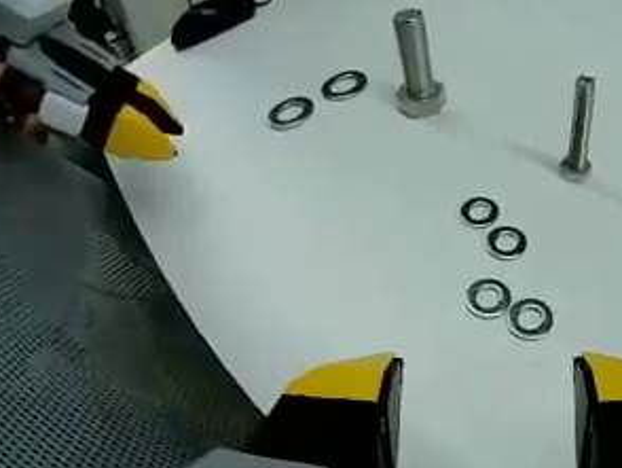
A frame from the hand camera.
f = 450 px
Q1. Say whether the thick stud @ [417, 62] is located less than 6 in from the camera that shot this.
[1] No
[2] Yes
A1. 1

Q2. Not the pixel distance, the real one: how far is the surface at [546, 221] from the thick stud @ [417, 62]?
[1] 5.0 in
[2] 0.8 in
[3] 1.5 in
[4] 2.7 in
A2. 1

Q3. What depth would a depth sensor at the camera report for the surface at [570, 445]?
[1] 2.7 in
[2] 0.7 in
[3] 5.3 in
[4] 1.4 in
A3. 3

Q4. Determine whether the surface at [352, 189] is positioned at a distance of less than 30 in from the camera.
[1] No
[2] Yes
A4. 2

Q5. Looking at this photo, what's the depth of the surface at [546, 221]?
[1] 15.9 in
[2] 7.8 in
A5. 2

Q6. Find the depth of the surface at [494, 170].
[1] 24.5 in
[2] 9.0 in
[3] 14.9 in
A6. 2

